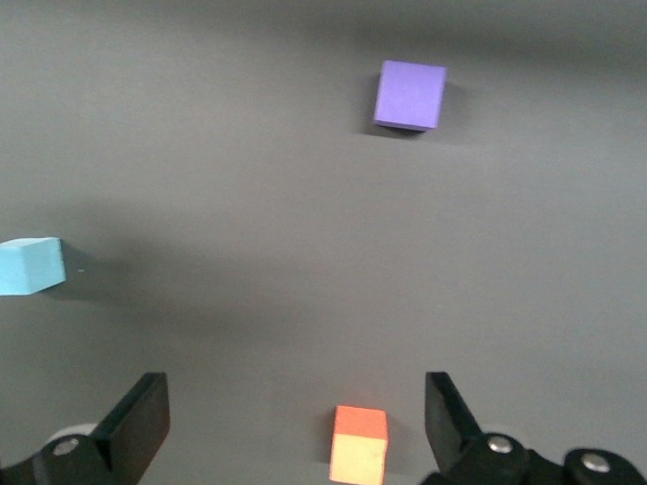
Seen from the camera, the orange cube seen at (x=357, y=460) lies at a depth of 51.5 centimeters.
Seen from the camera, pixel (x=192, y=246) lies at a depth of 55.0 centimeters.
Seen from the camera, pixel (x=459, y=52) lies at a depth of 48.2 centimeters.
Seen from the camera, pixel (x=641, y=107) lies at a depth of 47.6 centimeters.
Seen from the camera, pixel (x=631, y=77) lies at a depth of 47.2 centimeters.
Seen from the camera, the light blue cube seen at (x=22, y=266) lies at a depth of 50.9 centimeters.
